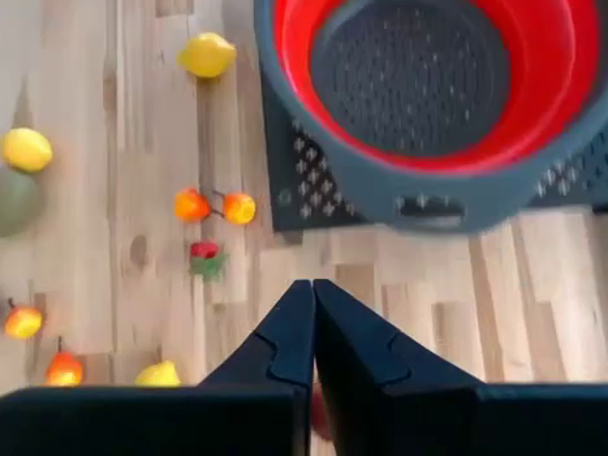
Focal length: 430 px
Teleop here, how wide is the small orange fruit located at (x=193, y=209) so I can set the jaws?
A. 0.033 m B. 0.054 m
A. 0.033 m
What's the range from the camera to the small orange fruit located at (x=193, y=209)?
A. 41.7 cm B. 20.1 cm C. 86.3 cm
A. 41.7 cm
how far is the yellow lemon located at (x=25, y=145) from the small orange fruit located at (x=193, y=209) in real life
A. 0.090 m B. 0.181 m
B. 0.181 m
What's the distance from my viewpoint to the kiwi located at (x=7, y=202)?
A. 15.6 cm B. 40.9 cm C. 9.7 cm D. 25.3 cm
B. 40.9 cm
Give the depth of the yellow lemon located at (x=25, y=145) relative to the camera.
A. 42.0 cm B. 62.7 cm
A. 42.0 cm
